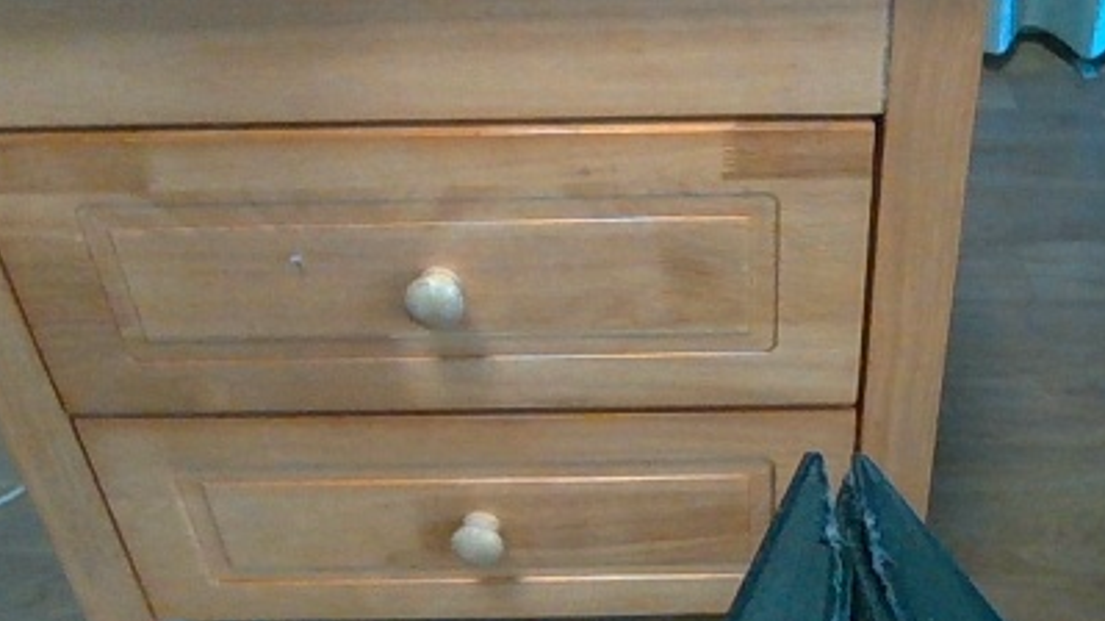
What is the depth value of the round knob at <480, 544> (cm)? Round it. approximately 55 centimeters
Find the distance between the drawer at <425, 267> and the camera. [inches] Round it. approximately 19 inches
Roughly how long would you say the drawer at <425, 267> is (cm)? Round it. approximately 37 centimeters
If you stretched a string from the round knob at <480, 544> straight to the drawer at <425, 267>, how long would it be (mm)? approximately 159 millimeters
